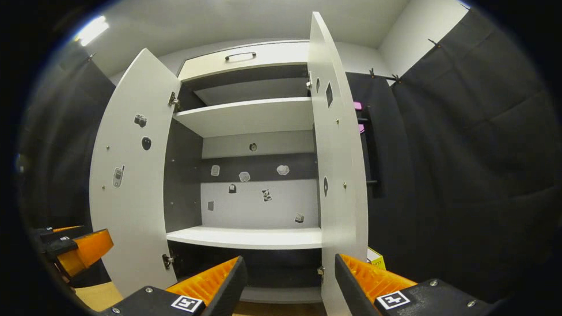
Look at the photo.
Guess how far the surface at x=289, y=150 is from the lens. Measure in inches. The depth is 30.6 inches.
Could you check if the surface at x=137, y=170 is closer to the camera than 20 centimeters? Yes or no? No.
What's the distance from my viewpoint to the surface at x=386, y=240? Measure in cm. 72.4 centimeters or so.
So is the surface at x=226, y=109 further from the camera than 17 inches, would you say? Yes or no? Yes.
